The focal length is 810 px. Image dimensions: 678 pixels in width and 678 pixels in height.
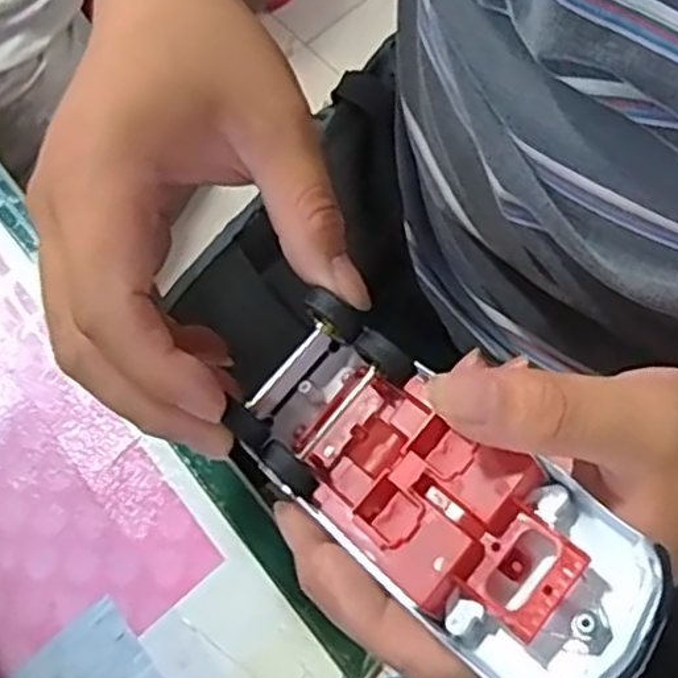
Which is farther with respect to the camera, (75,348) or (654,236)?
(654,236)

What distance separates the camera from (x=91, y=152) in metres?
0.218

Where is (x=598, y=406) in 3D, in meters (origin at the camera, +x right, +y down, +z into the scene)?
(0.066, 0.017, 0.203)

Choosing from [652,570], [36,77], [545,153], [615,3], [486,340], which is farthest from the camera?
[36,77]

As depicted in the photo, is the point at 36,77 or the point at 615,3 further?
the point at 36,77

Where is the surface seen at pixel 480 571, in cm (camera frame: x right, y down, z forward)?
(3.7, 6.0, 21.3)

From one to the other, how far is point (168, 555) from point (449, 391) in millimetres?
158

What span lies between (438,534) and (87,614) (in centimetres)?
15.9

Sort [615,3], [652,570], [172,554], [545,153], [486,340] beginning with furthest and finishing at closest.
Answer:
1. [486,340]
2. [172,554]
3. [545,153]
4. [615,3]
5. [652,570]

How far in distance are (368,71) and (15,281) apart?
25.3 centimetres

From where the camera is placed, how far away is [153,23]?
240 millimetres

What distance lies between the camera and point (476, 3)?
28.5 centimetres

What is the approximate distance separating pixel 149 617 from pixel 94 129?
18.0 cm

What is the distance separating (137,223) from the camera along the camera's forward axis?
0.215 metres

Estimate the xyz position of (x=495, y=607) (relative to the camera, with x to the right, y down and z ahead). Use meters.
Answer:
(0.040, 0.067, 0.206)

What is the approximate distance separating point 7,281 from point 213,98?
17.6 cm

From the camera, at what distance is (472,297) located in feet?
1.255

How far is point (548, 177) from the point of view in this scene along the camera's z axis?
0.950 ft

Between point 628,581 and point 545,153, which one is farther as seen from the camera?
point 545,153

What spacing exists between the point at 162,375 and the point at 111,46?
101mm

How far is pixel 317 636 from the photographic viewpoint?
296 mm

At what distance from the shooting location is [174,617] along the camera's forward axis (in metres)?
0.304

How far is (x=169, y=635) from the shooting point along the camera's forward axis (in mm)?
302
